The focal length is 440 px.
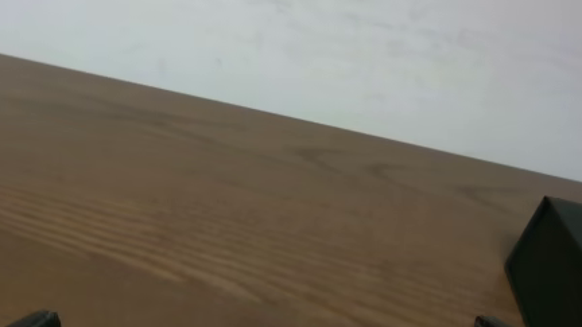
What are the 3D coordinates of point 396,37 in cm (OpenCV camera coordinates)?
(13.8, -16.7, 59.6)

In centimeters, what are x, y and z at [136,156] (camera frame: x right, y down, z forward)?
(-16.7, -0.7, 46.3)

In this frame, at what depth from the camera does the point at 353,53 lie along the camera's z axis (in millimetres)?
613

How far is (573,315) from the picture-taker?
30.4cm

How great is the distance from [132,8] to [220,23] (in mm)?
132

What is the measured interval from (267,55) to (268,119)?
0.306ft

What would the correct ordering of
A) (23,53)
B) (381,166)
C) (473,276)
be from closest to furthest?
(473,276), (381,166), (23,53)

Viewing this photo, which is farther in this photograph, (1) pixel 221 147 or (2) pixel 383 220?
(1) pixel 221 147

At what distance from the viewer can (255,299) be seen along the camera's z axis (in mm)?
324

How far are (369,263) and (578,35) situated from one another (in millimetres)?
417

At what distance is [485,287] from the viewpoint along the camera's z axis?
0.388m

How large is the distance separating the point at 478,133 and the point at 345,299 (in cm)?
39.4

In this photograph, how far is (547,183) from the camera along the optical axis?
0.600 m

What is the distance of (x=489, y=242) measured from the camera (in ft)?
1.479

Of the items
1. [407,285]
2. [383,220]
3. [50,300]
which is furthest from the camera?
[383,220]

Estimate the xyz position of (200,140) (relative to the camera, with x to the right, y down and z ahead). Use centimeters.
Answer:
(-11.0, -2.7, 52.0)

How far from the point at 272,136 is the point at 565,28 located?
384 millimetres

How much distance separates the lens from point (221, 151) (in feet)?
1.664

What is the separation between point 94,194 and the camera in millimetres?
394

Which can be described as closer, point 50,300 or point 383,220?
point 50,300

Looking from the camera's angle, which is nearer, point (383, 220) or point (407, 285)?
point (407, 285)

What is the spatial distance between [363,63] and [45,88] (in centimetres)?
43.1

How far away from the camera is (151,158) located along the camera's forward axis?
1.530ft
